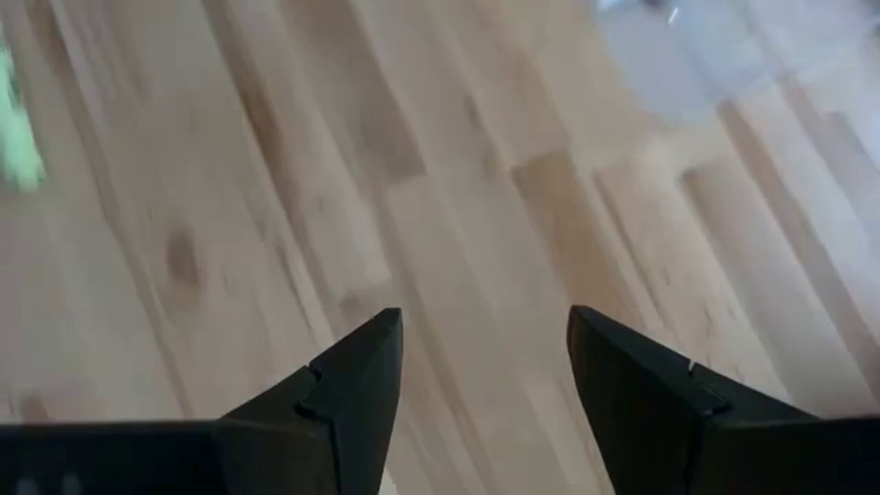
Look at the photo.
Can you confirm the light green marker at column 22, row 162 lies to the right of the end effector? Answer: no
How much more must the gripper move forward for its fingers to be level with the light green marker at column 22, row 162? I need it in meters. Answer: 0.160
